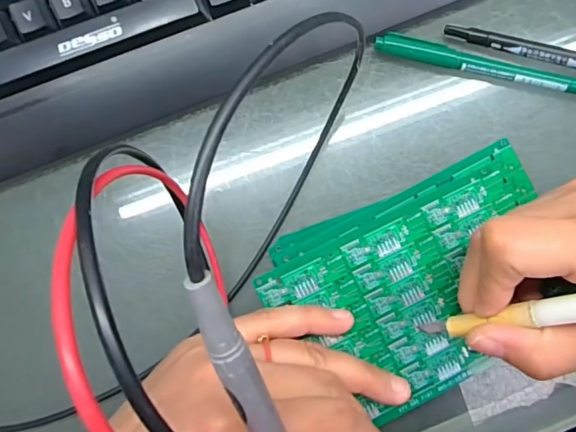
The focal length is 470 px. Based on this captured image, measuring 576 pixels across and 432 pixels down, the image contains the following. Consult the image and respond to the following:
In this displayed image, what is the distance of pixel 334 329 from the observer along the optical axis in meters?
0.21

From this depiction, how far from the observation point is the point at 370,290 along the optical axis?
220mm

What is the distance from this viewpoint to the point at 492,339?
178 mm

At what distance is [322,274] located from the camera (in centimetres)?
22.2

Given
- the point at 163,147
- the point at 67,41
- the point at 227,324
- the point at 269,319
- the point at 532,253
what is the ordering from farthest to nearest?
the point at 163,147 → the point at 67,41 → the point at 269,319 → the point at 532,253 → the point at 227,324

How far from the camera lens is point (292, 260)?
0.22 metres

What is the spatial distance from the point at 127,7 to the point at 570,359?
257 millimetres

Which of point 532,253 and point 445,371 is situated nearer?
point 532,253

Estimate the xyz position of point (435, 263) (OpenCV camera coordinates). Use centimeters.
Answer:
(7.2, 2.3, 21.9)

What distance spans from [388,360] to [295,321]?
50 mm

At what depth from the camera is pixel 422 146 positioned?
0.864ft

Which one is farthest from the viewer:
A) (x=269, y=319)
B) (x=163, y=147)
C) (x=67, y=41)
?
(x=163, y=147)

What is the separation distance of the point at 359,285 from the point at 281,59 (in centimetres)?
13.2

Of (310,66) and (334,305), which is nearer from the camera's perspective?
(334,305)

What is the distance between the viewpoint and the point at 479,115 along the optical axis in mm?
262

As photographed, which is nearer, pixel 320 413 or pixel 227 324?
pixel 227 324

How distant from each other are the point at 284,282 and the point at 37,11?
0.588 feet

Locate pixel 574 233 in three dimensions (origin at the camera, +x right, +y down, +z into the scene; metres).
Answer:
(0.101, 0.006, 0.152)

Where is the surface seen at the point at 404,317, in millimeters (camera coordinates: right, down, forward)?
(56, 48, 219)

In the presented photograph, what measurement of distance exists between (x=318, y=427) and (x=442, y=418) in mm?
129

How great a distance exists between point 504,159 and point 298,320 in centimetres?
12.7

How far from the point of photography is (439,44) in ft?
0.85

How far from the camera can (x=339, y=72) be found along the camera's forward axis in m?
0.27
